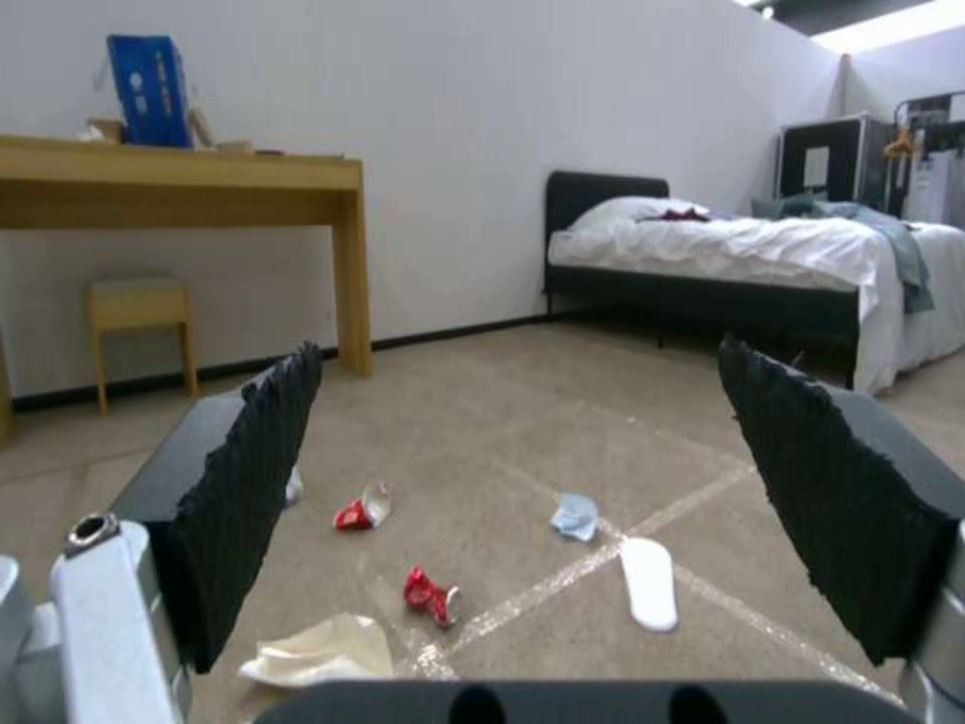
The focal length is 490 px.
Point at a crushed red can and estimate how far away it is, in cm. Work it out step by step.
Location: (423, 594)
Edge pixels: (406, 583), (457, 612)
Size in pixels = sqrt((457 - 406)^2 + (612 - 583)^2) = 59 px
Actual size: about 11.0 cm
Distance from the camera = focal length * actual size / size in pixels = 490 * 11.0 / 59 = 91.4 cm
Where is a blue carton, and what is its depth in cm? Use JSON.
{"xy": [149, 73], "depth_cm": 183.2}
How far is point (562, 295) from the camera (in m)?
3.64
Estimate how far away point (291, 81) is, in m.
2.50
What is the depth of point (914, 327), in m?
2.26
